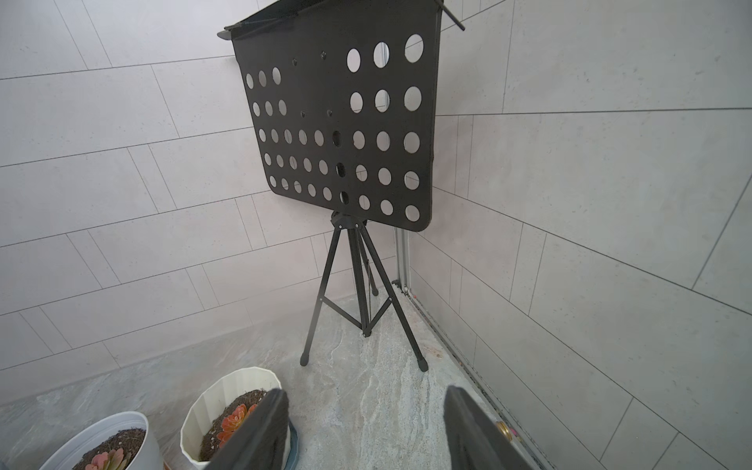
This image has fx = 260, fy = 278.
Image-frame vertical shift to point the gripper at the music stand at (325, 122): up
